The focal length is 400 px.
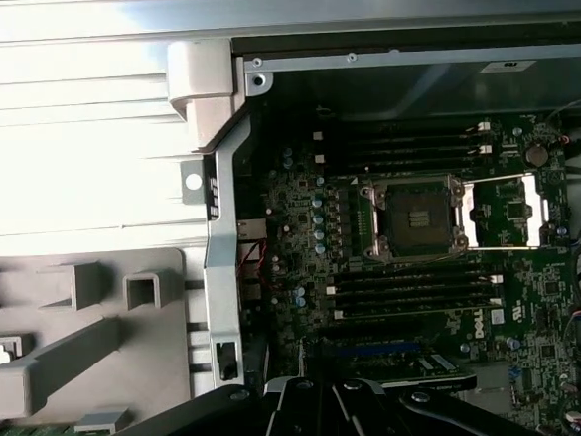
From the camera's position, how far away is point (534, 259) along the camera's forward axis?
0.357 m

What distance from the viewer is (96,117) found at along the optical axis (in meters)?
0.376

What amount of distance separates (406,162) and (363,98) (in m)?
0.083

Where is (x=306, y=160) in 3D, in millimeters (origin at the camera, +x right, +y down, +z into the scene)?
(14, -52, 356)

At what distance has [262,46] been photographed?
207 millimetres

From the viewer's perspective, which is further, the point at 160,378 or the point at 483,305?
the point at 160,378

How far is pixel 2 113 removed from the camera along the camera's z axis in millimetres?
377

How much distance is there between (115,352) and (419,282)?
11.34 inches

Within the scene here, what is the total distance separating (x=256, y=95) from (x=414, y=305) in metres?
0.240

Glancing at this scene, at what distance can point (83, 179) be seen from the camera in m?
0.374

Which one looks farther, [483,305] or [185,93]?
[483,305]

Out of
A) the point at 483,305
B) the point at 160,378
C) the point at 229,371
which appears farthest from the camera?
the point at 160,378

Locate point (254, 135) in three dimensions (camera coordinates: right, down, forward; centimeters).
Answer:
(-2.1, -4.9, 23.8)

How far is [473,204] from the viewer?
1.126 ft

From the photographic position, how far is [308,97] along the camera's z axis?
0.290m

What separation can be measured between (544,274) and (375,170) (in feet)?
0.608

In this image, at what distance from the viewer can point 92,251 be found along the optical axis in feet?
1.221

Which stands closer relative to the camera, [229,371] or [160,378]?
[229,371]

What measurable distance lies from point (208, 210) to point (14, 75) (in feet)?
0.973

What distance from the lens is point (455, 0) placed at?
0.376 meters

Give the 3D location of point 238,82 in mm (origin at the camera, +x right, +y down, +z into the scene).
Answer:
(-27, -71, 209)

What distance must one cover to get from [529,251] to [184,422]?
14.30 inches

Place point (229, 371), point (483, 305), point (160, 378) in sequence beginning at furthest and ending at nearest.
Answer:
point (160, 378), point (483, 305), point (229, 371)
